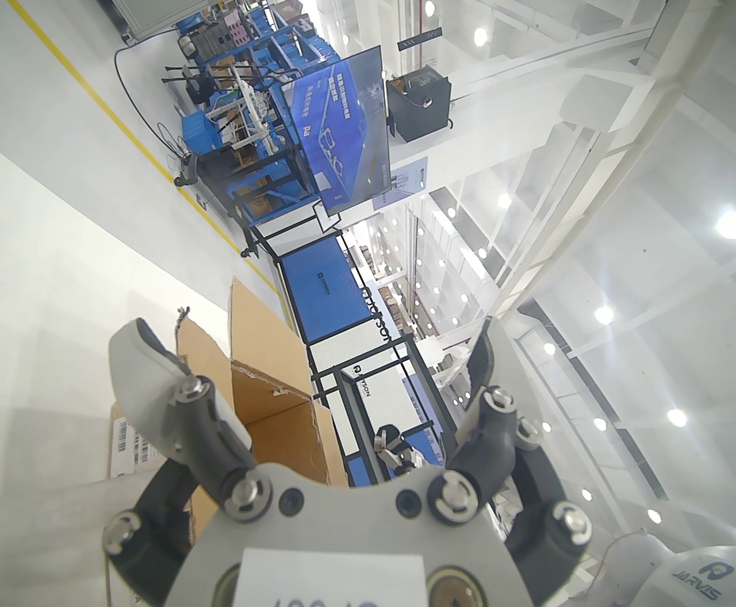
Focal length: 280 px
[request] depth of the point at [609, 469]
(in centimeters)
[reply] 756.8 centimeters
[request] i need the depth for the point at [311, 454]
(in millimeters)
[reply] 545 millimeters
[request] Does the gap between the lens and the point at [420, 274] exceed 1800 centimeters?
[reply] no
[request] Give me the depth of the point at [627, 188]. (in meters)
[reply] 5.382 meters
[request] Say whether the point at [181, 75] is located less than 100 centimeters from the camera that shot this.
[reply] no
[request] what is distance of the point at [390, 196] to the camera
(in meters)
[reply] 4.002 meters
